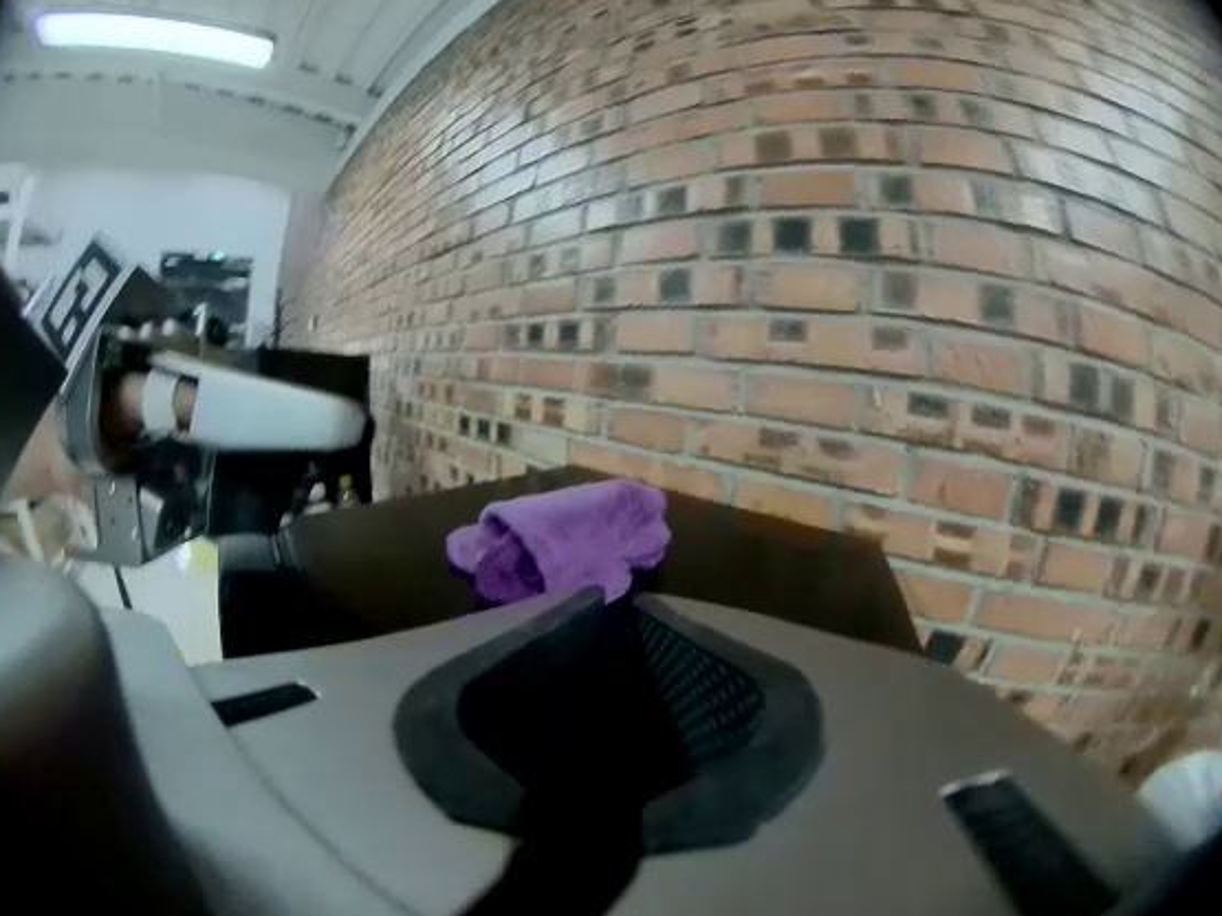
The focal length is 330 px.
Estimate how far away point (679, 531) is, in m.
0.29
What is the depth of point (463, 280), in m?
0.64
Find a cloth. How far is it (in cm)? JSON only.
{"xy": [564, 529], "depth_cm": 16.5}
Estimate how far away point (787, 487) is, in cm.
33.9
